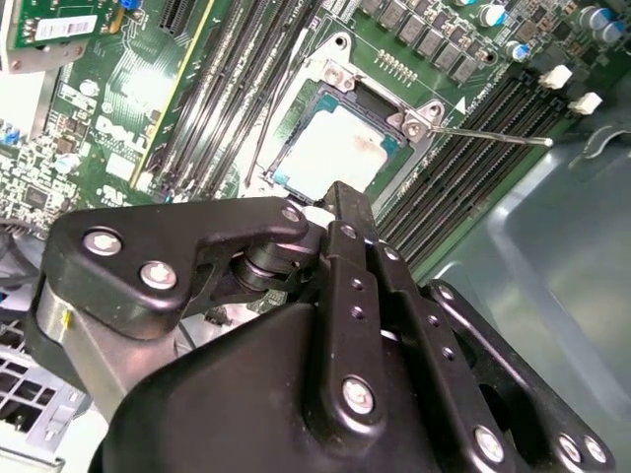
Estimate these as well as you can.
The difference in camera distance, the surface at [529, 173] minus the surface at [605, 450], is one hundred twenty millimetres.
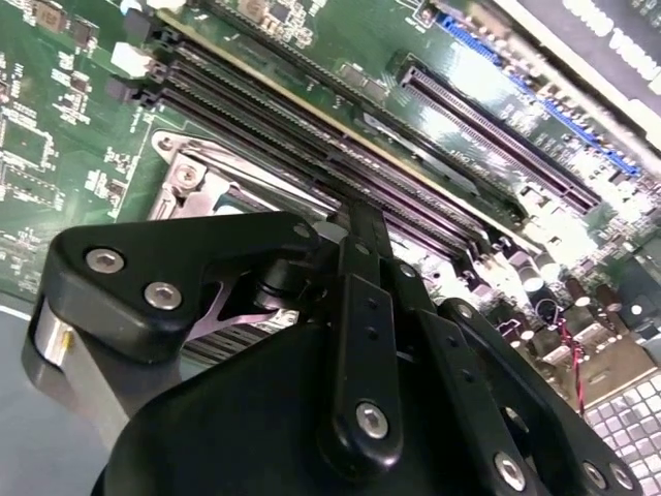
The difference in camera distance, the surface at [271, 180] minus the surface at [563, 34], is ninety-two millimetres.
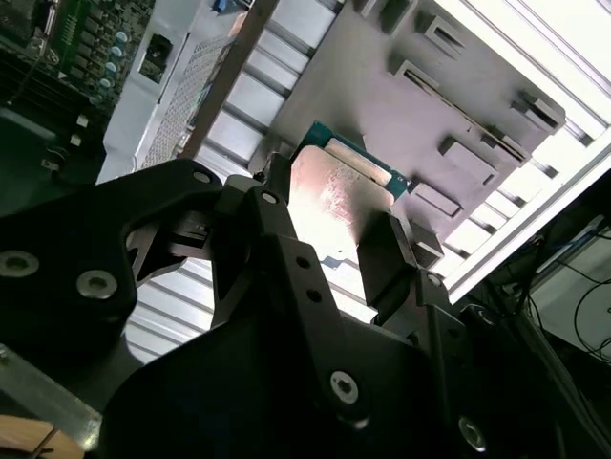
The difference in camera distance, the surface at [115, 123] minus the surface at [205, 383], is one hundred seventeen millimetres.
